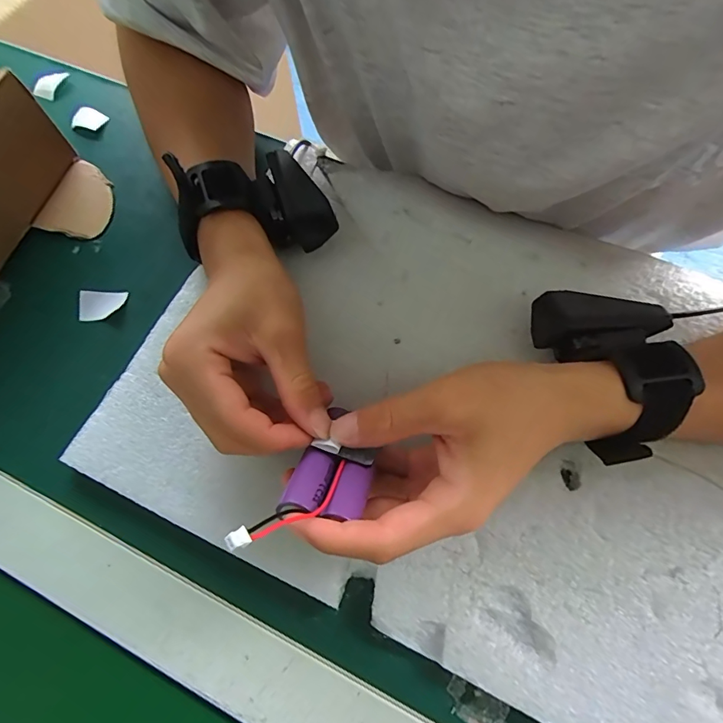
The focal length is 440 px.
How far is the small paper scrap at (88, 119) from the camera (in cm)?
36.5
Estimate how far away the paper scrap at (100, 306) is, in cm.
30.0
